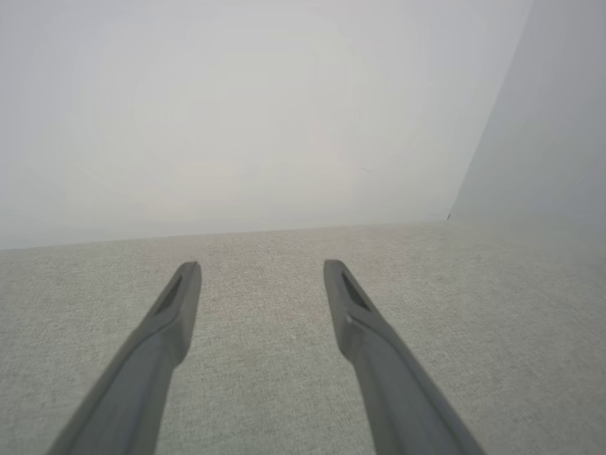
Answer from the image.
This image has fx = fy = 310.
farther from lens, point [285, 259] or point [498, 393] = point [285, 259]
range point [498, 393] to point [356, 258] = 5.7 in
nearer item, point [505, 365] vs point [356, 258] = point [505, 365]
distance between point [285, 259] and point [17, 306] = 9.2 in
camera range to point [17, 306] = 8.9 in
